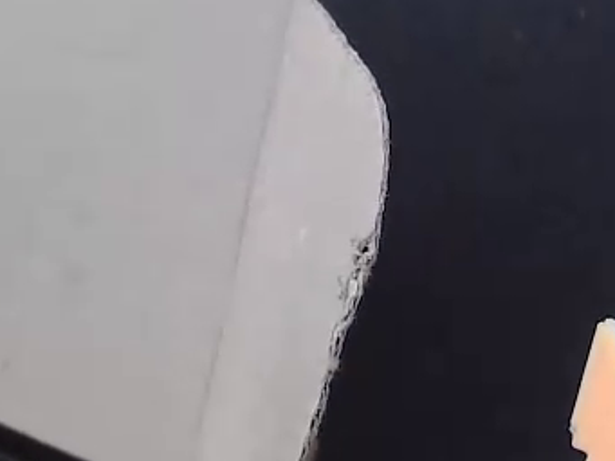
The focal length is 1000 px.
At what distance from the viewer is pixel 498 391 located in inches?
11.05

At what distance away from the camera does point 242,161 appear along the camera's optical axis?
0.19 meters

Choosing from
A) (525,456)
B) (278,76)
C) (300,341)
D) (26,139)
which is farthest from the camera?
(525,456)

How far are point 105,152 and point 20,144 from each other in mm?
21

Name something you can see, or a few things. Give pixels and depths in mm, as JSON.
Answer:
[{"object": "raised lid", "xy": [20, 179], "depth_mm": 208}]

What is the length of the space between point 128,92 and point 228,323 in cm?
5.1

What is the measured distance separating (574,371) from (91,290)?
145 mm

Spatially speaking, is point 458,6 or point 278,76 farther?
point 458,6

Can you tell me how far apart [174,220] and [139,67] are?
0.03 m

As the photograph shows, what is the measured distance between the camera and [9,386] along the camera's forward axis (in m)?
0.21

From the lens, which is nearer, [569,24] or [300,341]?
[300,341]

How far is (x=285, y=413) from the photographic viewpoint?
12.3 cm

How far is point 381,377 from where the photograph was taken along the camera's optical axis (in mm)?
290

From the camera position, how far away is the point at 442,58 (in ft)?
0.96

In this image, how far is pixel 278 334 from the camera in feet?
0.43

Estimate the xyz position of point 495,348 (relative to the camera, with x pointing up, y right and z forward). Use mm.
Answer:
(-34, 55, 282)

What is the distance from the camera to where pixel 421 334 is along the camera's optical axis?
288 millimetres

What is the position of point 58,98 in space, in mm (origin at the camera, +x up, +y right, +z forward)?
(28, -52, 203)
